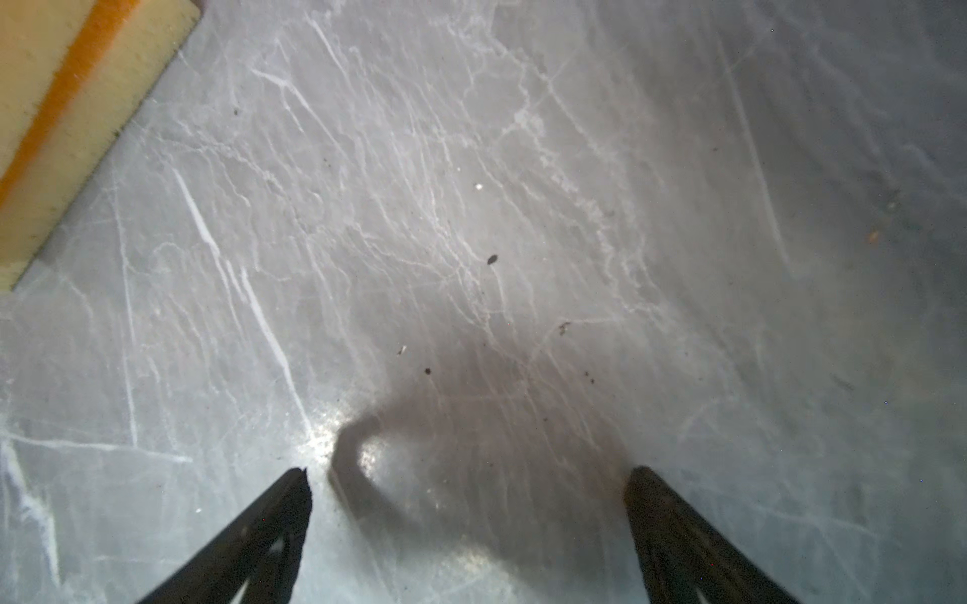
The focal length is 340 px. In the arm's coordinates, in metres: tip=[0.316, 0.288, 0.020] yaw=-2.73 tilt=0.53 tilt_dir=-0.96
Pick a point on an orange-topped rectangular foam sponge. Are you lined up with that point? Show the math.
Orange-topped rectangular foam sponge: at (85, 53)
Going straight down, the gripper lands at: (471, 472)
Offset right in the image ≈ -0.109 m
Offset up in the image ≈ 0.115 m
Image right, in the arm's axes = (cos(yaw), sin(yaw)) = (cos(-2.73), sin(-2.73)) = (-0.916, -0.400)
Image up, in the arm's axes = (-sin(yaw), cos(yaw)) = (0.400, -0.916)
Move = offset right · image right + offset up · image up = -0.109 · (-0.916, -0.400) + 0.115 · (0.400, -0.916) = (0.146, -0.062) m
Target = tip + move = (0.316, 0.288) + (0.146, -0.062) = (0.462, 0.226) m
Length of the move = √(0.146² + (-0.062)²) = 0.159 m
Lined up (within 0.02 m)? 0.159 ≥ 0.02, so no
